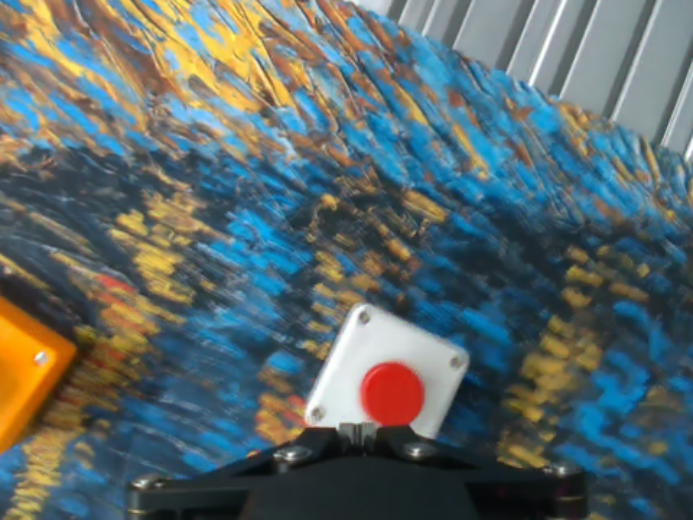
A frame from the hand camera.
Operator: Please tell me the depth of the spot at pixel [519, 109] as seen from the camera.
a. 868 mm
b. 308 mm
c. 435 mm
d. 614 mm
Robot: c
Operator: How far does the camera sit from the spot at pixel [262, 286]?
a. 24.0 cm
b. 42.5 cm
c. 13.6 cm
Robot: b
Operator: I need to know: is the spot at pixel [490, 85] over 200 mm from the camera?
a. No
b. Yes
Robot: b
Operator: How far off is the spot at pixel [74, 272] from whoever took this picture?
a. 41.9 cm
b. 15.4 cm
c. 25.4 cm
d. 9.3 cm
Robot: a
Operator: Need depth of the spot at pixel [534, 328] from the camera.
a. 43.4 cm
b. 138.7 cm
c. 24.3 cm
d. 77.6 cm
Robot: a
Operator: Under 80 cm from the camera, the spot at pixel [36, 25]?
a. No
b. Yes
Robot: b
